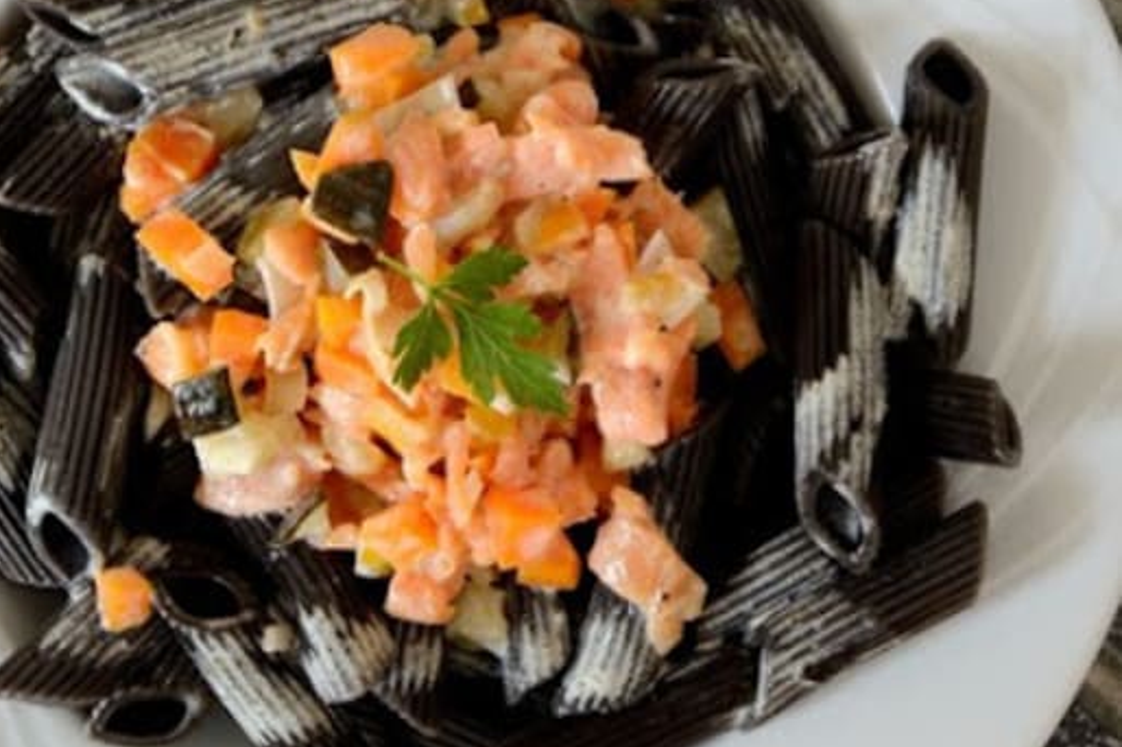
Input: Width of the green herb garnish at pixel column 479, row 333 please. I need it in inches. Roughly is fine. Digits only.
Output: 1
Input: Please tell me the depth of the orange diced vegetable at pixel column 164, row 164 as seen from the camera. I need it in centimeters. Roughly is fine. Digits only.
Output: 53
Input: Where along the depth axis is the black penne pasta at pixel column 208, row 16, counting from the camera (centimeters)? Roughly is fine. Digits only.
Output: 53
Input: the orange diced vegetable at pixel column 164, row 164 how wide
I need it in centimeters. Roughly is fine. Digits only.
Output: 1
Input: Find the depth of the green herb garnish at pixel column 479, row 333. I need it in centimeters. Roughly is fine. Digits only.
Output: 50
